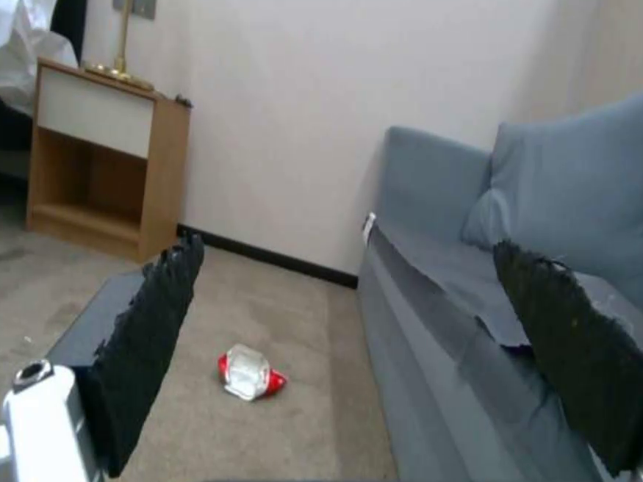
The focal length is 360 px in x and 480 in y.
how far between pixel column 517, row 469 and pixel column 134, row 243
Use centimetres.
124.3 cm
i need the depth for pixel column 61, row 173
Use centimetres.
131.4 cm
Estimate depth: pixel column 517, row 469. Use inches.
12.8 in
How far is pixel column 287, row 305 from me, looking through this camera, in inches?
51.1 in
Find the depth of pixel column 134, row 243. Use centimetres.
123.6 cm
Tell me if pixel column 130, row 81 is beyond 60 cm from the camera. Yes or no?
yes
